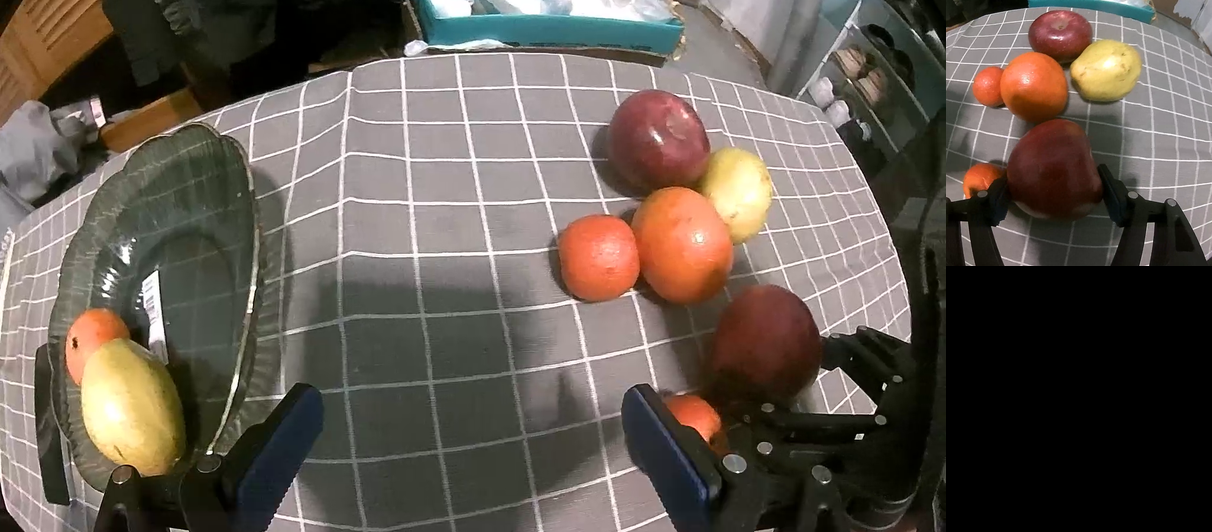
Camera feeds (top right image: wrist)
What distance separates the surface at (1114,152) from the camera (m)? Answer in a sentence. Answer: The picture puts the surface at (1114,152) at a depth of 0.146 m.
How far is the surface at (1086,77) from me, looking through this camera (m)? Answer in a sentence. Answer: The depth of the surface at (1086,77) is 0.117 m.
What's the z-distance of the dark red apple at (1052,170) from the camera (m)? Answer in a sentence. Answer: The dark red apple at (1052,170) is at a depth of 0.070 m.
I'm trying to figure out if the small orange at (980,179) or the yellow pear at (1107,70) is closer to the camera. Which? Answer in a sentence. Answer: Depth-wise, of the small orange at (980,179) and the yellow pear at (1107,70), the nearer is the small orange.
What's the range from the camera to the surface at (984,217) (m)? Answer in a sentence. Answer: The camera is separated from the surface at (984,217) by 0.051 m.
